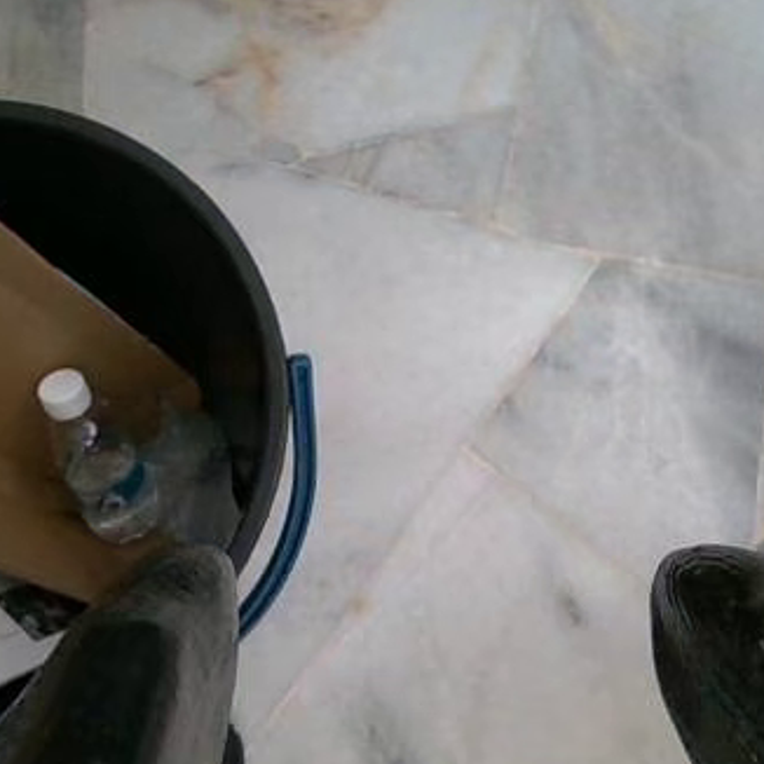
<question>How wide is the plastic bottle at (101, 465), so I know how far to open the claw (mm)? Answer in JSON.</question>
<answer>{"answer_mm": 45}</answer>
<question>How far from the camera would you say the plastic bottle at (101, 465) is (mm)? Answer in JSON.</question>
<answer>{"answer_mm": 586}</answer>
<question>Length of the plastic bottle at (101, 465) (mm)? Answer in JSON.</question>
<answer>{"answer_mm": 113}</answer>
